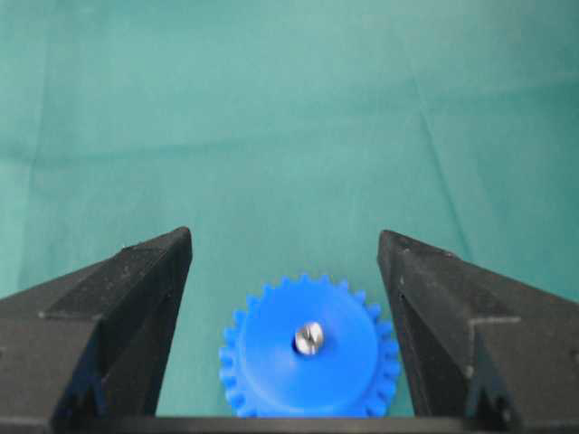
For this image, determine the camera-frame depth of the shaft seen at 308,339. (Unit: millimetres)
238 mm.
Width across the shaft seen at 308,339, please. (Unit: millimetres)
13 mm.
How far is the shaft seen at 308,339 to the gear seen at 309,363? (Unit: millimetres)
10 mm.
